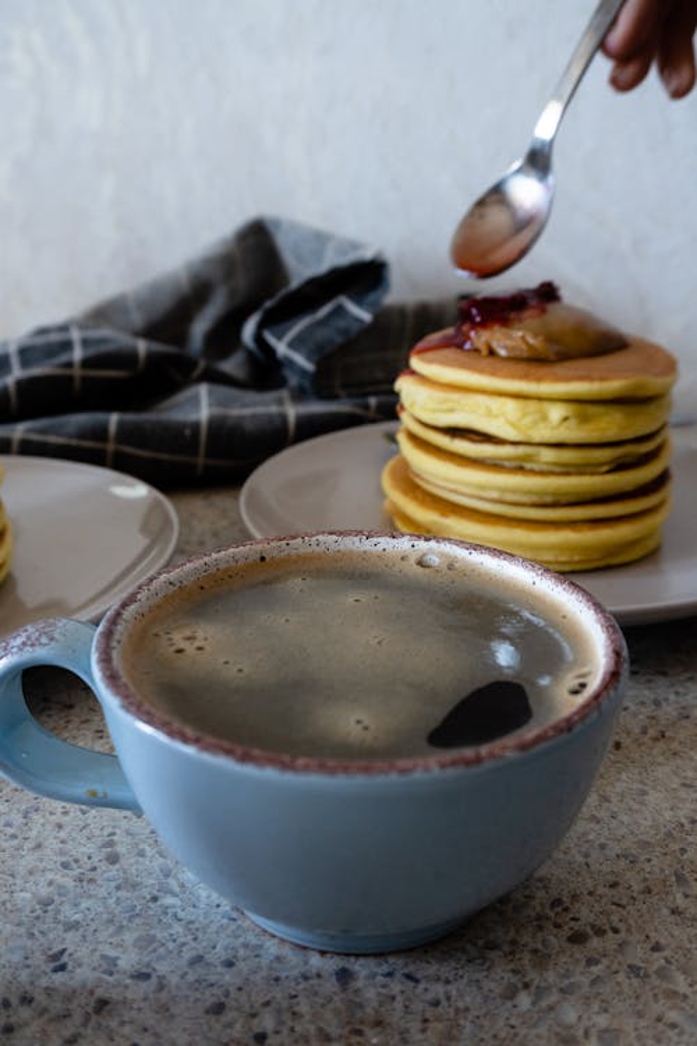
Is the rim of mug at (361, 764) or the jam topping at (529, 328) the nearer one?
rim of mug
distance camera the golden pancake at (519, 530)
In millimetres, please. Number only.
598
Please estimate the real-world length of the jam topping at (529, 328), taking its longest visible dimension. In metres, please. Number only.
0.070
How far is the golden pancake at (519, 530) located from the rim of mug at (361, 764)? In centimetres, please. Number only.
21.7
